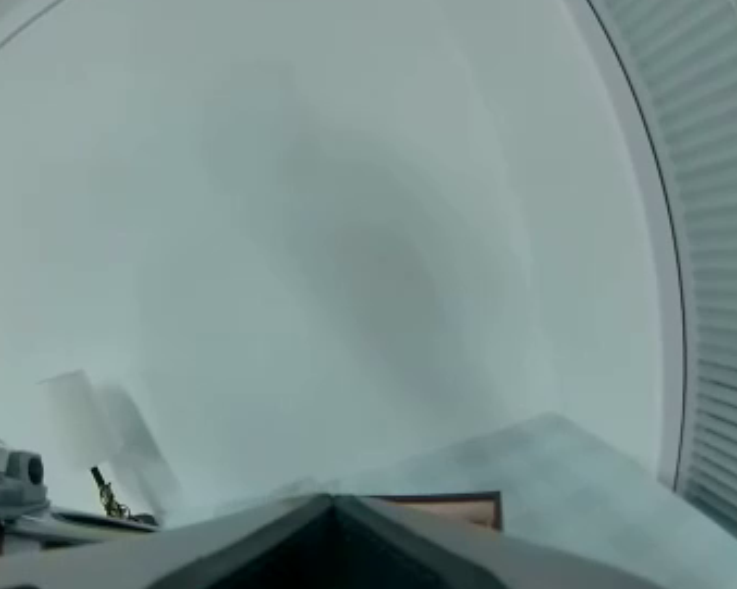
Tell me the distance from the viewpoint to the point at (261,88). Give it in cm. 57.9 cm.
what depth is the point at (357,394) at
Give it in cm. 59.7 cm.
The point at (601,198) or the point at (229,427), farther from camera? The point at (229,427).
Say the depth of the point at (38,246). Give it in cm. 52.3 cm.
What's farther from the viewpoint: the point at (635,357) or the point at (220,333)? The point at (220,333).
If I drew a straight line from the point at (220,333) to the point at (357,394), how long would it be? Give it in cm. 28.2 cm.
